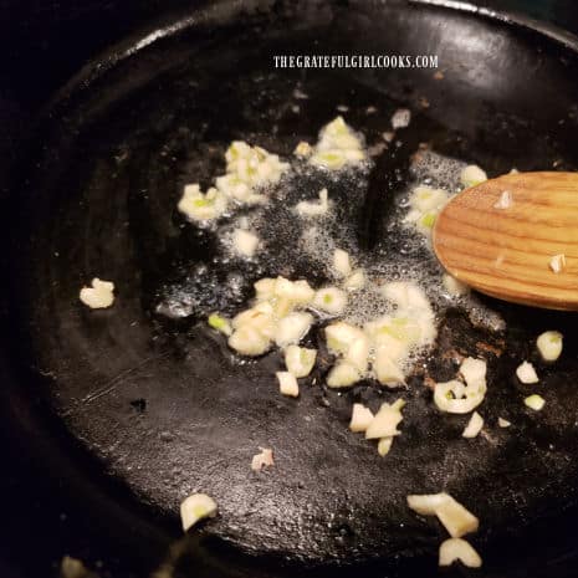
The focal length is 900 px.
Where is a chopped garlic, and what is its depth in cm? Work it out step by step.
Location: (445, 512)
Endpoints: (407, 496), (477, 528)
Apparent size = sqrt((477 - 407)**2 + (528 - 496)**2) = 77 px
True size ~ 1.5 cm
Depth = focal length * true size / apparent size = 900 * 1.5 / 77 = 17.5 cm
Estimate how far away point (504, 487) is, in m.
0.179
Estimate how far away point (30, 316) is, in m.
0.195
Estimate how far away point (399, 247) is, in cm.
20.7
